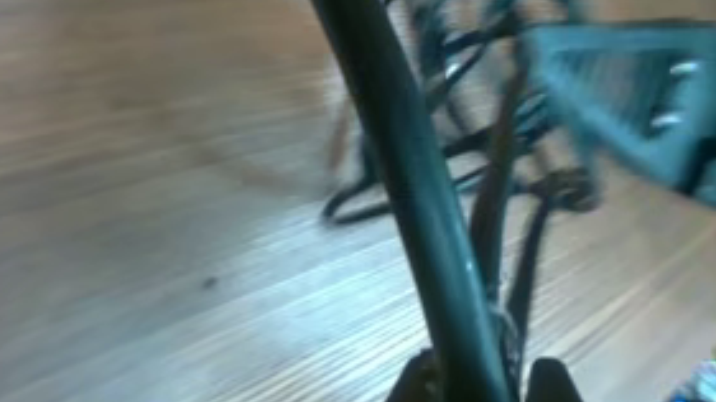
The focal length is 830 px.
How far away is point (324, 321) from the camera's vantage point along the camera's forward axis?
424mm

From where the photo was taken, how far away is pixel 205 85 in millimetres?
334

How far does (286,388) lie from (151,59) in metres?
0.178

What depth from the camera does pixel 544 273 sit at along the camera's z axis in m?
0.577

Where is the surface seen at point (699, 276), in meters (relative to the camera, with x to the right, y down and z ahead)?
(0.356, 0.080, 0.831)

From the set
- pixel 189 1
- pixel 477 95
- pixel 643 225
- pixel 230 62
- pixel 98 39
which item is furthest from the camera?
pixel 643 225

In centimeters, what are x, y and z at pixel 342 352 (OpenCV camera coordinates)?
(-0.6, 7.6, 44.0)

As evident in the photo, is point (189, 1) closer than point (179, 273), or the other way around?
point (189, 1)

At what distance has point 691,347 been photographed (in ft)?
2.830

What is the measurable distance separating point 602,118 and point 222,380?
20.2 cm

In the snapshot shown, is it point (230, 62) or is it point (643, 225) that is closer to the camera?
point (230, 62)

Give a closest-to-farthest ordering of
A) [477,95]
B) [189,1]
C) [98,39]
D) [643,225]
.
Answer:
[98,39], [189,1], [477,95], [643,225]

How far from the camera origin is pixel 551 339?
613mm

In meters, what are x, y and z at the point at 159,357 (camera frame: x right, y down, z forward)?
(-0.077, 0.061, 0.356)

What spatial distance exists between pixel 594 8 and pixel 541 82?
0.266 metres

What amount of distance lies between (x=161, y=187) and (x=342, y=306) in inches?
5.17

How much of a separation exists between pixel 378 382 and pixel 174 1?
0.245 meters

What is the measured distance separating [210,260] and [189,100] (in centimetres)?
7.0

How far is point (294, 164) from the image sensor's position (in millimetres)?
381

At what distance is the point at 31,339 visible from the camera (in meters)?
0.314

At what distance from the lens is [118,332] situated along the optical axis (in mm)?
338

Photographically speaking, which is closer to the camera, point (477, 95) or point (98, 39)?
point (98, 39)

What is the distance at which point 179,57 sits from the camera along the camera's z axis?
32.4cm
